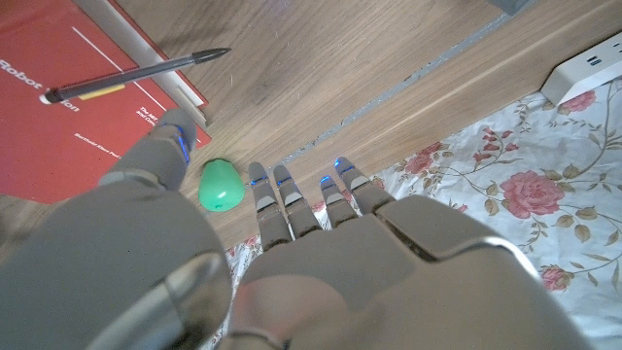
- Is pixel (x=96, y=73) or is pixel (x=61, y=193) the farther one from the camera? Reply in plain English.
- Pixel (x=61, y=193) is more distant.
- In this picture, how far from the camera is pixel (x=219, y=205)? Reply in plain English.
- 0.334 m.
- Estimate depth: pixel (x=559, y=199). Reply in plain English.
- It's about 0.367 m away.
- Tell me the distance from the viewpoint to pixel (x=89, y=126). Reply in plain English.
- I'd say 0.208 m.
